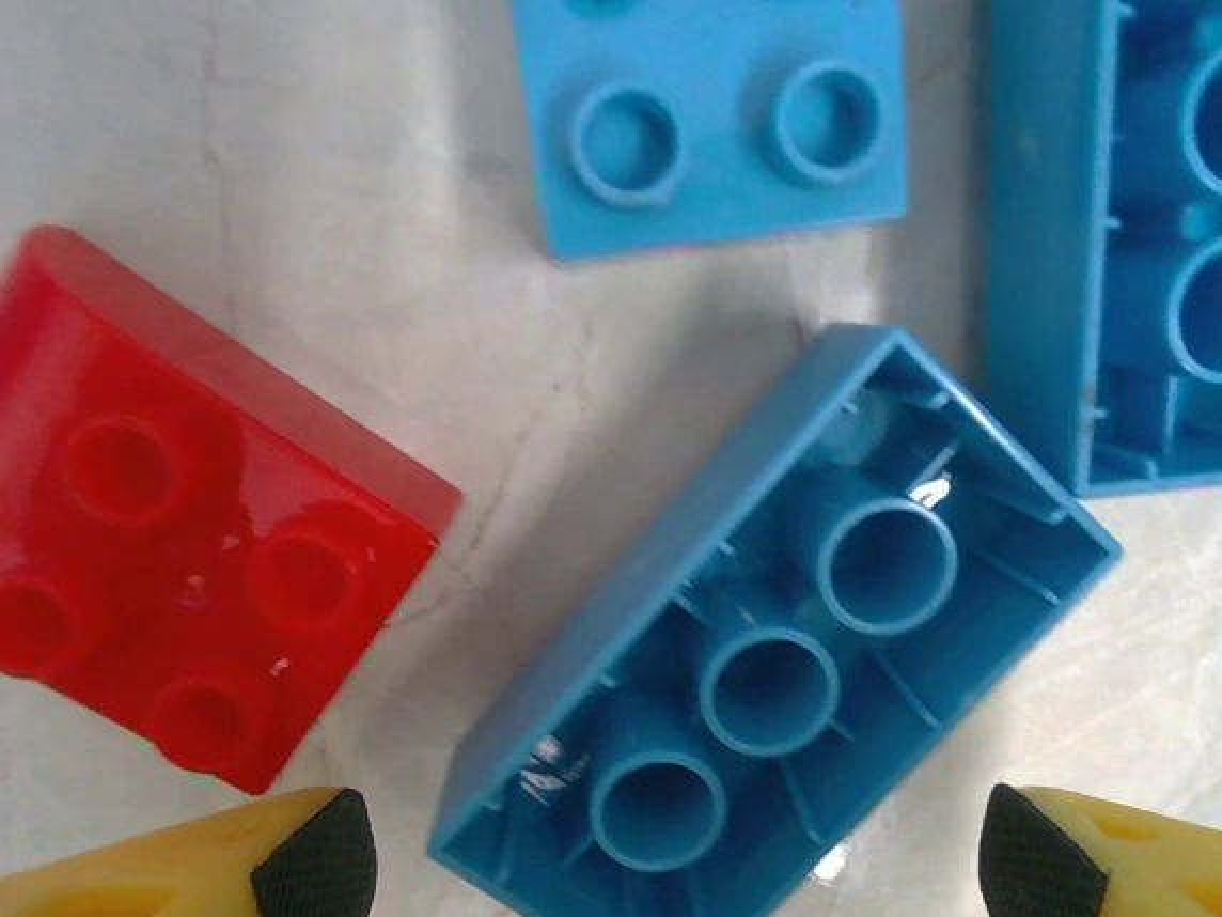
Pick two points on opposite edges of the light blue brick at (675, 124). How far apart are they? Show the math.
Physical size ≈ 3.1 cm
Edges: (528, 130), (904, 117)
Size in the image = √((904 − 528)² + (130 − 117)²) = 376 px
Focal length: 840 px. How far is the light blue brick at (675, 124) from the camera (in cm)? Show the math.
Depth = focal length × physical size ÷ size in the image = 840 × 3.1 ÷ 376 = 6.9 cm
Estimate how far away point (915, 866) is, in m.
0.111
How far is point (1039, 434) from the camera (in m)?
0.082
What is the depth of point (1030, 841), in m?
0.081
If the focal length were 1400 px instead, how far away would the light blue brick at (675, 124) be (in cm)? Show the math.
Depth = focal length × physical size ÷ size in the image = 1400 × 3.1 ÷ 376 = 11.5 cm
